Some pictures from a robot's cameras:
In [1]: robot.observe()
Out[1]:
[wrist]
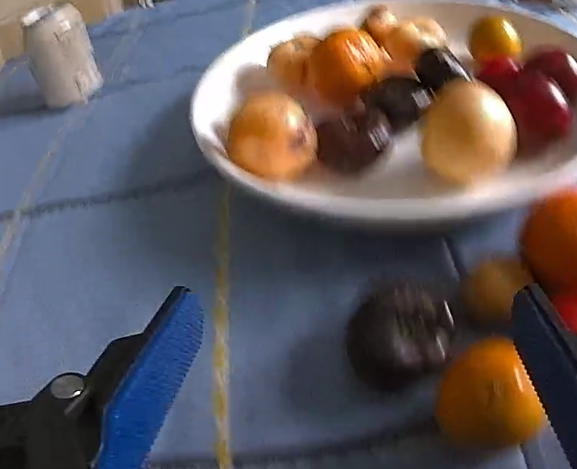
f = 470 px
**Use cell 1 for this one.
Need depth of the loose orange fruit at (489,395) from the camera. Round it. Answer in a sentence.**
It's roughly 12 centimetres from the lens.

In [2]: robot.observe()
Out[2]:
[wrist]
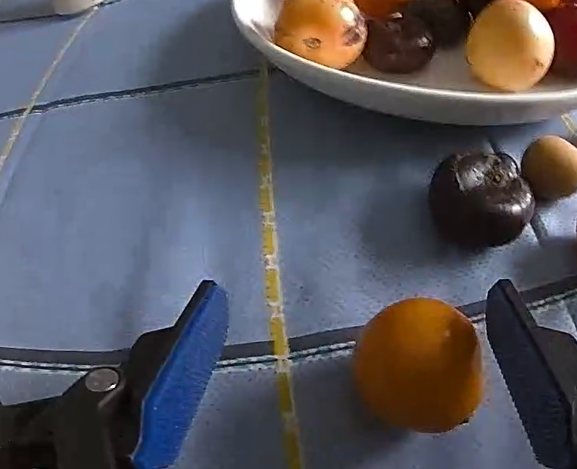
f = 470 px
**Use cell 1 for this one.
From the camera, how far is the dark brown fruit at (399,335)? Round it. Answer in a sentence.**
The camera is 16 centimetres from the dark brown fruit at (399,335).

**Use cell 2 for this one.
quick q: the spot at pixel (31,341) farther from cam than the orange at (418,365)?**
yes

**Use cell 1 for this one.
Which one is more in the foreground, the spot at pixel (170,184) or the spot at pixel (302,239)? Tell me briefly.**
Closer: the spot at pixel (302,239)

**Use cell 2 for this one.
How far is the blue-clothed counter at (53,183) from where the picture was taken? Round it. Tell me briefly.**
22 centimetres.

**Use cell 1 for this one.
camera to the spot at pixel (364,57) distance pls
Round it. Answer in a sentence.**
Its depth is about 26 centimetres.

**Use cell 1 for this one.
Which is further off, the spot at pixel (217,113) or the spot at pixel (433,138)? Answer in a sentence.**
The spot at pixel (217,113) is further away.

